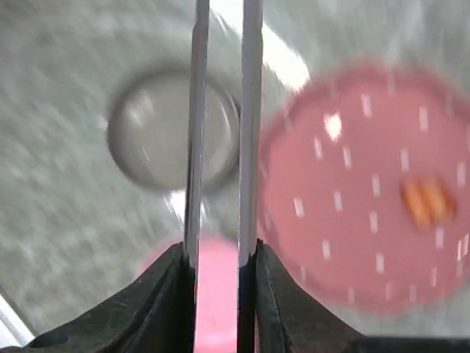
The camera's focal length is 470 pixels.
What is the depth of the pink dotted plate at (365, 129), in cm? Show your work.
Real span ≈ 19.4 cm
Opposite edges: (380, 312), (386, 69)
Apparent span = √((386 − 380)² + (312 − 69)²) = 243 px
Depth = focal length × real span / apparent span = 470 × 19.4 / 243 = 37.5 cm
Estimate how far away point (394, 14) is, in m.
0.375
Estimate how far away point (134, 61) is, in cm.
42.5
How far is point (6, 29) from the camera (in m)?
0.453
